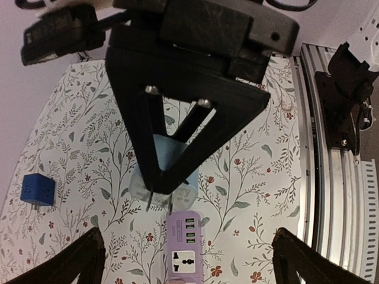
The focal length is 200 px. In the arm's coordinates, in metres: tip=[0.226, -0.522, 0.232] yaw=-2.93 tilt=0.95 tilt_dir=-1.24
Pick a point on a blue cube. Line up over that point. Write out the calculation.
Blue cube: pixel (37, 189)
Spot straight below the gripper: (211, 241)
Gap right in the image: about -0.344 m
Gap up in the image: about 0.069 m
Image right, in the arm's axes = (cos(yaw), sin(yaw)) = (cos(-2.93), sin(-2.93)) = (-0.978, -0.210)
Image up, in the arm's axes = (-sin(yaw), cos(yaw)) = (0.210, -0.978)
Move = gap right * image right + gap up * image up = -0.344 * (-0.978, -0.210) + 0.069 * (0.210, -0.978) = (0.351, 0.005) m
Target = tip + move = (0.226, -0.522) + (0.351, 0.005) = (0.577, -0.517) m
Length of the move = sqrt(0.351^2 + 0.005^2) = 0.351 m
Lined up before the move (within 0.02 m)? 0.351 >= 0.02, so no
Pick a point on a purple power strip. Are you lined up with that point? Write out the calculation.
Purple power strip: pixel (184, 249)
Spot straight below the gripper: (211, 241)
Gap right in the image: about -0.038 m
Gap up in the image: about -0.011 m
Image right, in the arm's axes = (cos(yaw), sin(yaw)) = (cos(-2.93), sin(-2.93)) = (-0.978, -0.210)
Image up, in the arm's axes = (-sin(yaw), cos(yaw)) = (0.210, -0.978)
Move = gap right * image right + gap up * image up = -0.038 * (-0.978, -0.210) + (-0.011) * (0.210, -0.978) = (0.035, 0.019) m
Target = tip + move = (0.226, -0.522) + (0.035, 0.019) = (0.261, -0.503) m
Length of the move = sqrt(0.035^2 + 0.019^2) = 0.040 m
Lined up (within 0.02 m)? 0.040 >= 0.02, so no
